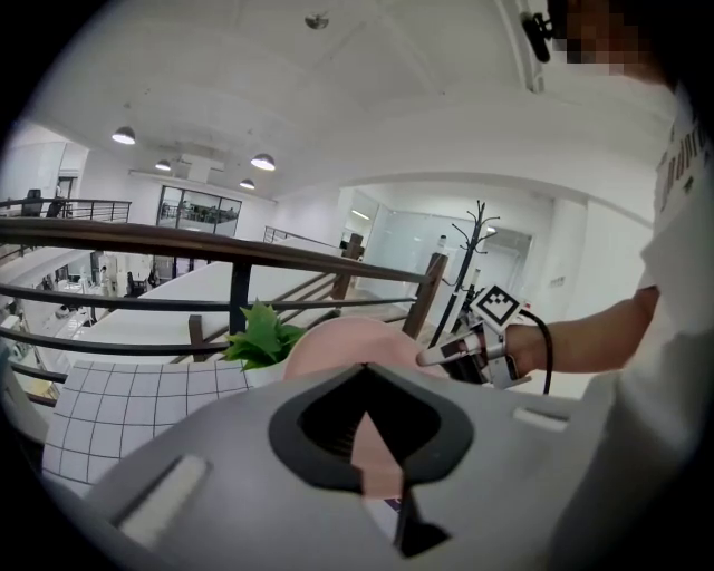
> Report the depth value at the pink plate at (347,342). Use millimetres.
around 247 millimetres
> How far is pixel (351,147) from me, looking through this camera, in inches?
around 100.1 inches
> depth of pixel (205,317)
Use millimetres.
around 1523 millimetres
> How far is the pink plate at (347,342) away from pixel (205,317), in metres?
around 2.203 metres
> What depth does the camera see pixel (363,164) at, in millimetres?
around 2334 millimetres
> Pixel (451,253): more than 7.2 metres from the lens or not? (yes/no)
no
